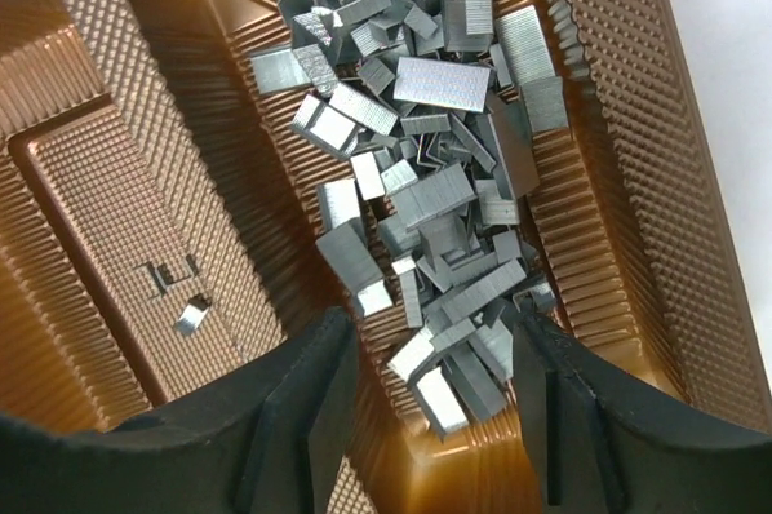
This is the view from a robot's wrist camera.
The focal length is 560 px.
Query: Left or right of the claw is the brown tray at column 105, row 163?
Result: left
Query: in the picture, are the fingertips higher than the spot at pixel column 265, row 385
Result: yes
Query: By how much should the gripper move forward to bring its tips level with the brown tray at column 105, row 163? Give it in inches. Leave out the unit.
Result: 2.5
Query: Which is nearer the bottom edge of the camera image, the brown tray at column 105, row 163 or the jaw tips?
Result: the jaw tips
